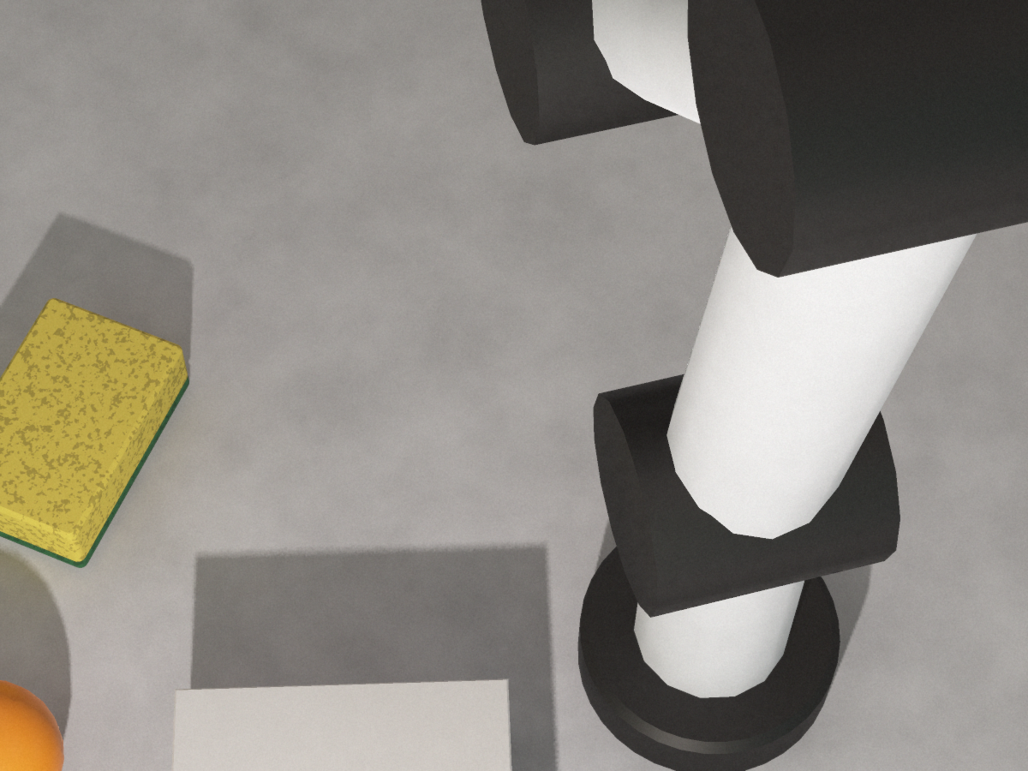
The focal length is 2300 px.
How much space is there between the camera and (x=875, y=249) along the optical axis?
595 mm

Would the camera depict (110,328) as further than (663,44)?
Yes

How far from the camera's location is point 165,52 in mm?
1233

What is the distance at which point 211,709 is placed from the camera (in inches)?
39.09

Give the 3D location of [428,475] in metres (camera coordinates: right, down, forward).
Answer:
(-0.041, 0.044, 1.110)

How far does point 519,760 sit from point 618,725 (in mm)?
49

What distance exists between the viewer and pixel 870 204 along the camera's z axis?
0.573 m

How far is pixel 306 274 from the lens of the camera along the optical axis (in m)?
1.166

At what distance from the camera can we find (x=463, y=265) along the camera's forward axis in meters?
1.169

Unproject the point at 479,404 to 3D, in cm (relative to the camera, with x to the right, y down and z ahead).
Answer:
(-1.7, 0.9, 113.0)

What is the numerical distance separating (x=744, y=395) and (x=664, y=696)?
0.300 meters

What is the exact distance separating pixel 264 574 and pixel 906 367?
33.2 cm

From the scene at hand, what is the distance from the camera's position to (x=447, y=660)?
1.064m

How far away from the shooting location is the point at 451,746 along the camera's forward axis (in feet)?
3.234

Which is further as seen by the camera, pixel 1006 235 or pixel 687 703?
pixel 1006 235

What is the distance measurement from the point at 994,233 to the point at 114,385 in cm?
45.2

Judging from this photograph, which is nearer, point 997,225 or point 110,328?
point 997,225
